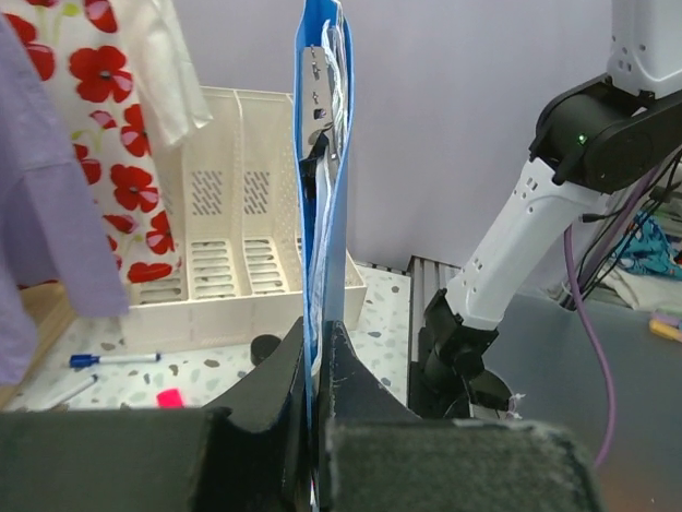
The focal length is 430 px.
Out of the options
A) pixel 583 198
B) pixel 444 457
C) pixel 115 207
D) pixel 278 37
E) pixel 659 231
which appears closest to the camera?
pixel 444 457

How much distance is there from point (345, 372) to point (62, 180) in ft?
1.32

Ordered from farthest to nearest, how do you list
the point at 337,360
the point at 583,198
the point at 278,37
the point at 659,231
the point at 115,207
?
the point at 659,231, the point at 278,37, the point at 115,207, the point at 583,198, the point at 337,360

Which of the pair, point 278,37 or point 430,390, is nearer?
point 430,390

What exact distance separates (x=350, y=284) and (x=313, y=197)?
0.53 meters

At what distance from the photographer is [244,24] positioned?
650 millimetres

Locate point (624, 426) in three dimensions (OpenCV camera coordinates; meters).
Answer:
(0.409, 0.246, 0.601)

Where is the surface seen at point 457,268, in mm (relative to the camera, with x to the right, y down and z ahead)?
(231, 24, 841)

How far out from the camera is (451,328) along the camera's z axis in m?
0.50

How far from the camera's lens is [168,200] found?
27.67 inches

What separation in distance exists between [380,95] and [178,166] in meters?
0.34

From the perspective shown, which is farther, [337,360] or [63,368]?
[63,368]

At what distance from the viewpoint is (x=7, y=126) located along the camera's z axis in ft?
1.18

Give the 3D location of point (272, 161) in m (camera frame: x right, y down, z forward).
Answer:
(-0.117, -0.161, 0.724)

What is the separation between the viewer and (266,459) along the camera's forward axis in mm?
46

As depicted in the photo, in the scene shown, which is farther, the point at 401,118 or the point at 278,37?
the point at 401,118

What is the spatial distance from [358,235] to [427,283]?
0.16m

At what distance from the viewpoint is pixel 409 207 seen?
2.577ft

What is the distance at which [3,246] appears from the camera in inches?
16.97

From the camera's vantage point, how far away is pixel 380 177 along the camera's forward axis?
76.1 cm

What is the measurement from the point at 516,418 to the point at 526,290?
0.32 metres

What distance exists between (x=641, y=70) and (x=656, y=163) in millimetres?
77

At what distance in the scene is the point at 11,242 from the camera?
444mm
